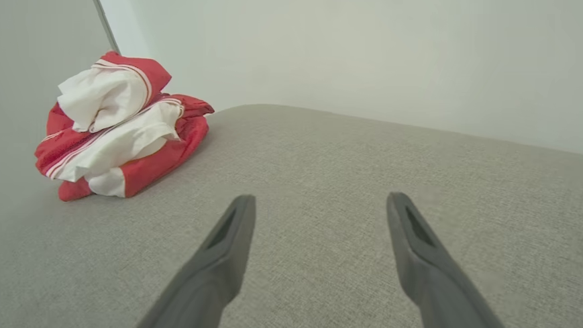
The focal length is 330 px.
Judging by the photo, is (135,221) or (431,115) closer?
(135,221)

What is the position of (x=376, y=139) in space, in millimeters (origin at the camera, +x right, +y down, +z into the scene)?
(97, -28, 372)

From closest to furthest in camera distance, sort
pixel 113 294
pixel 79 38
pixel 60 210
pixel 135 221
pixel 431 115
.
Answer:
pixel 113 294 → pixel 135 221 → pixel 60 210 → pixel 431 115 → pixel 79 38

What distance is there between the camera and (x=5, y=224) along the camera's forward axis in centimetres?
40.5

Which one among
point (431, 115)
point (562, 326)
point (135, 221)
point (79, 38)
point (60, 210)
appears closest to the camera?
point (562, 326)

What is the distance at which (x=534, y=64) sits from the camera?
41.5cm

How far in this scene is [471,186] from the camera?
9.92 inches

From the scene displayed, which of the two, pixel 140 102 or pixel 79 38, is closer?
pixel 140 102

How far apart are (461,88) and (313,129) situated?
253 mm

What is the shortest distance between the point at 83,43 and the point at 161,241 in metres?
0.91

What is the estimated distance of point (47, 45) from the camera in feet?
3.02

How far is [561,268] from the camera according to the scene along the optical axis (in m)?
0.17

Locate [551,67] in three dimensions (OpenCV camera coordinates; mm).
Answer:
(342, -130, 402)

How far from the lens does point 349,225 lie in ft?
0.79

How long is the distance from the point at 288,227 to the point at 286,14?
0.55m

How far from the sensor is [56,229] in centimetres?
35.7

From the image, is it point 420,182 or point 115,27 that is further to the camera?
point 115,27

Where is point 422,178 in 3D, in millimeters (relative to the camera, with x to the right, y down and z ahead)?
(114, 12, 275)

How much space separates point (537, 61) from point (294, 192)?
382mm

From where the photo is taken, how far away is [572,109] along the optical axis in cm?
40.0

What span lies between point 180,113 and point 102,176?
0.394ft

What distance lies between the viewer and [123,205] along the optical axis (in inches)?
13.99

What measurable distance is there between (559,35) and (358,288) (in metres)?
0.43
